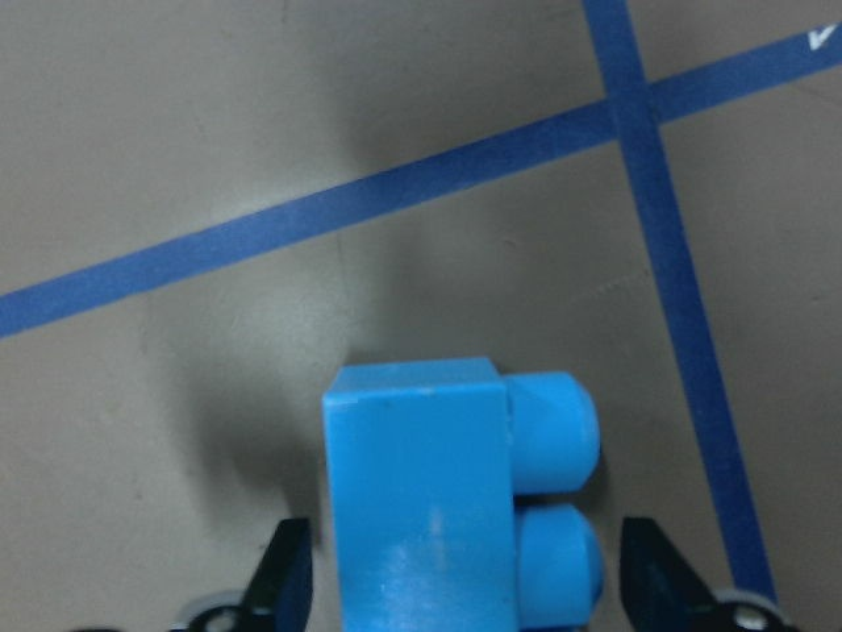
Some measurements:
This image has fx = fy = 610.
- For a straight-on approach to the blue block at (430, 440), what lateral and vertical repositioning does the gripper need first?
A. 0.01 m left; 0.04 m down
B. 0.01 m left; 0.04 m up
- B
